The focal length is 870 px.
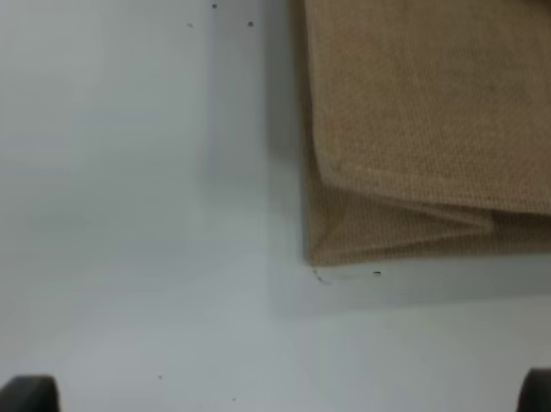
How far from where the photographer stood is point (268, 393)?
0.36 metres

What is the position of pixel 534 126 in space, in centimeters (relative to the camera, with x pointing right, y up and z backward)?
(11.0, 3.4, -37.7)

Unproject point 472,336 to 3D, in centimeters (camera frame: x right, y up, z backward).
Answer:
(8.4, -5.5, -37.4)

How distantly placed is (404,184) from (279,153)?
0.295 ft

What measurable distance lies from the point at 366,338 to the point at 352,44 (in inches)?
5.07

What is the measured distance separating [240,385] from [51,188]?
0.13m

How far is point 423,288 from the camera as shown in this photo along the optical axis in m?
0.39

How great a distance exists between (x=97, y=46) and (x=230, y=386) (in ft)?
0.63

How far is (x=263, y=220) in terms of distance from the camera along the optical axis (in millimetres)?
399

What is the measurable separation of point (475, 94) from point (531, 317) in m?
0.10

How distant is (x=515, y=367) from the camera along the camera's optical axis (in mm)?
368

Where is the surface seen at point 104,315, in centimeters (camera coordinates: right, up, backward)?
(-7.3, -4.7, -37.2)

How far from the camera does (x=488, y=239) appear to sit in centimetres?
38.0

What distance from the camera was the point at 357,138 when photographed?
1.150ft

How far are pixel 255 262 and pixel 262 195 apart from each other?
0.04 m

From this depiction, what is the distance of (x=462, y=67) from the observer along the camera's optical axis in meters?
0.39

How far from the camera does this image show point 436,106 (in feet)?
1.22

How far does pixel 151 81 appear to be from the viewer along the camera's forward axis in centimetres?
43.8
